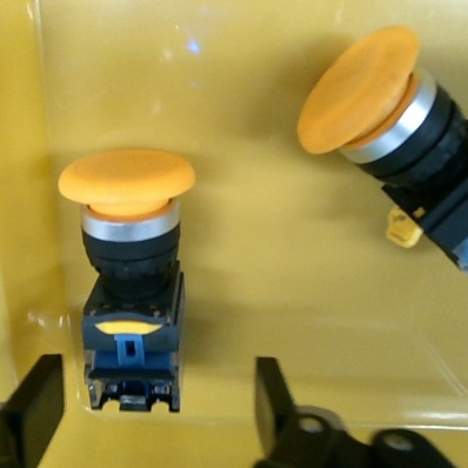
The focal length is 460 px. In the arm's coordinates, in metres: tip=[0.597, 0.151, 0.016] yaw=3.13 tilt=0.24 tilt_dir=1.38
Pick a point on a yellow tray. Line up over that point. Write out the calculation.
Yellow tray: at (65, 44)
Where the gripper would land: (162, 376)
Gap right in the image ≈ -0.027 m
Gap up in the image ≈ 0.114 m
Image right, in the arm's axes = (cos(yaw), sin(yaw)) = (cos(3.13), sin(3.13)) = (-1.000, 0.012)
Image up, in the arm's axes = (-sin(yaw), cos(yaw)) = (-0.012, -1.000)
Move = gap right * image right + gap up * image up = -0.027 * (-1.000, 0.012) + 0.114 * (-0.012, -1.000) = (0.026, -0.114) m
Goal = tip + move = (0.597, 0.151) + (0.026, -0.114) = (0.623, 0.037) m
Length of the move = sqrt(0.026^2 + (-0.114)^2) = 0.117 m
Lined up already (within 0.02 m)? 0.117 >= 0.02, so no
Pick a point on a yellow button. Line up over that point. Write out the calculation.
Yellow button: at (131, 182)
Where the gripper would land: (162, 376)
Gap right in the image ≈ -0.004 m
Gap up in the image ≈ 0.078 m
Image right, in the arm's axes = (cos(yaw), sin(yaw)) = (cos(3.13), sin(3.13)) = (-1.000, 0.012)
Image up, in the arm's axes = (-sin(yaw), cos(yaw)) = (-0.012, -1.000)
Move = gap right * image right + gap up * image up = -0.004 * (-1.000, 0.012) + 0.078 * (-0.012, -1.000) = (0.003, -0.078) m
Goal = tip + move = (0.597, 0.151) + (0.003, -0.078) = (0.600, 0.073) m
Length of the move = sqrt(0.003^2 + (-0.078)^2) = 0.078 m
Lined up already (within 0.02 m)? 0.078 >= 0.02, so no
